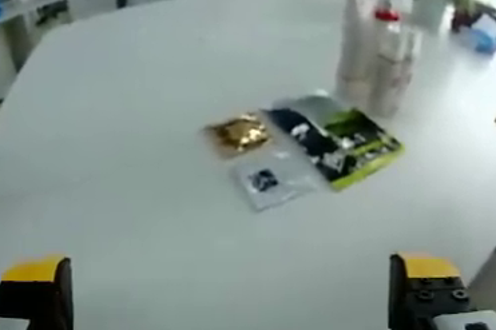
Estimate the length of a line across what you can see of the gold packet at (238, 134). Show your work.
Physical size ≈ 6.5 cm
Edge pixels: (213, 143), (264, 126)
Size in pixels = √((264 - 213)² + (143 - 126)²) = 54 px
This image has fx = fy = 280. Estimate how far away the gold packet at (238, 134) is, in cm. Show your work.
Depth = focal length · physical size / size in pixels = 280 · 6.5 / 54 = 33.7 cm
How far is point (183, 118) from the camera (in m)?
0.361
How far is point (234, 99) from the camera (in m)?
0.389
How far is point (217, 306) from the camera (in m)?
0.179
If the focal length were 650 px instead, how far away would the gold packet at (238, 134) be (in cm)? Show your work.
Depth = focal length · physical size / size in pixels = 650 · 6.5 / 54 = 78.2 cm
